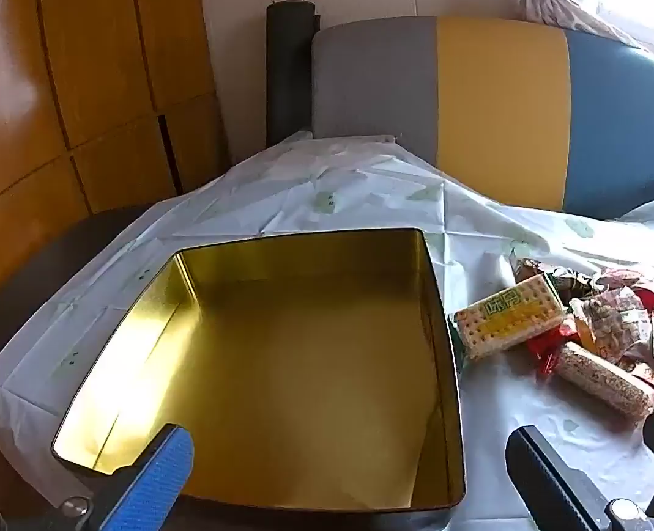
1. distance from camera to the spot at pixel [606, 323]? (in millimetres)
Roughly 254 millimetres.
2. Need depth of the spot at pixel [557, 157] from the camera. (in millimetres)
Looks like 875 millimetres.
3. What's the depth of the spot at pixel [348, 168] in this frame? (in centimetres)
I'd say 70.0 centimetres.
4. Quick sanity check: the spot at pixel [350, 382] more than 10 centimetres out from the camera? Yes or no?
Yes
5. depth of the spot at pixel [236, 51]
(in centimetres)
The depth is 130.9 centimetres.
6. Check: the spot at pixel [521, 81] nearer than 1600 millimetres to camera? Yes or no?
Yes
